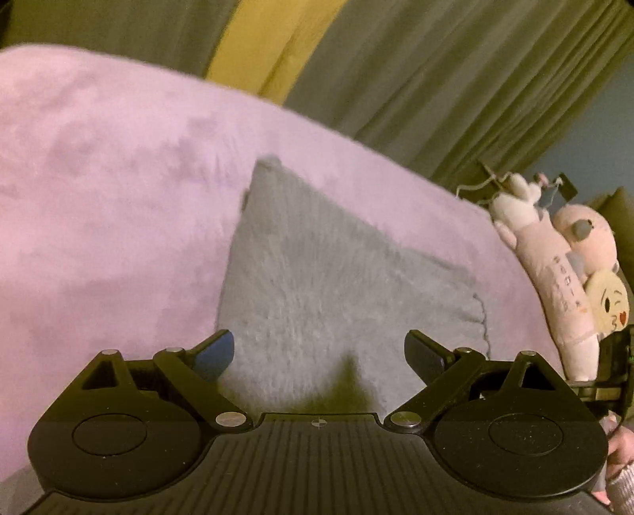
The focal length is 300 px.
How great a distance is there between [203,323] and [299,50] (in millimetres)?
1113

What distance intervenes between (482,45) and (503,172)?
0.794 m

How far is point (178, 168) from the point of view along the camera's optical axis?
28.1 centimetres

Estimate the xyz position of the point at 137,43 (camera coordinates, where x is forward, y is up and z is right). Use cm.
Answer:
(74.5, 84.5, -68.8)

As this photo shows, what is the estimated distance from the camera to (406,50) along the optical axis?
0.945 metres

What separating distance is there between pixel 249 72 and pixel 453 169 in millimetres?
1139

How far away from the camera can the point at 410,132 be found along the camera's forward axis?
1.275 metres

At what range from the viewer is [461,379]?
76 millimetres

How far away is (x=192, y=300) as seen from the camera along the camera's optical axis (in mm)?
221

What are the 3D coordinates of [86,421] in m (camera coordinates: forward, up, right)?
(0.047, -0.037, -0.055)

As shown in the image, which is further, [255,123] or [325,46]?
[325,46]

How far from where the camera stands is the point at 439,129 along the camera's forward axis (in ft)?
4.141

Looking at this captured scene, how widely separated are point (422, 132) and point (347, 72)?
0.481 meters

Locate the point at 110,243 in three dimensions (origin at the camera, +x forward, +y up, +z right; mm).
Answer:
(202, 17, -170)

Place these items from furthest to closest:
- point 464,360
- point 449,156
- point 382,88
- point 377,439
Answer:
point 449,156 → point 382,88 → point 464,360 → point 377,439

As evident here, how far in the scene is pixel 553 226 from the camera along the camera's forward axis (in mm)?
887

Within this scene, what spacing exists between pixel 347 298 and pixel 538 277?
0.706 metres

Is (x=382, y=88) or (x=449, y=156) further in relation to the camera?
(x=449, y=156)

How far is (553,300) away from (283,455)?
2.798 ft

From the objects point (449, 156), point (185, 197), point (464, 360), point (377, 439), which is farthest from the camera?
point (449, 156)

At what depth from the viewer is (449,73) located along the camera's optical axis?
1.020 meters

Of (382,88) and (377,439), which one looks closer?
(377,439)

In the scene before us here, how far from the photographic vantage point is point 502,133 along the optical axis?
1.255m
